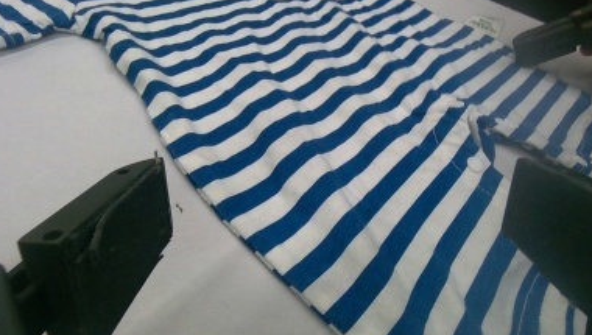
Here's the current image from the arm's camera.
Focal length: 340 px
est. distance the spot at pixel (x=513, y=162) to the spot at pixel (x=214, y=226) (inches) = 6.8
3D distance between the spot at pixel (x=581, y=323) and the spot at pixel (x=567, y=315) (inches) = 0.2
closer: the spot at pixel (x=387, y=256) or the spot at pixel (x=331, y=95) = spot at pixel (x=387, y=256)
real distance the spot at pixel (x=331, y=95) to the spot at pixel (x=387, y=256) (inches) = 4.1
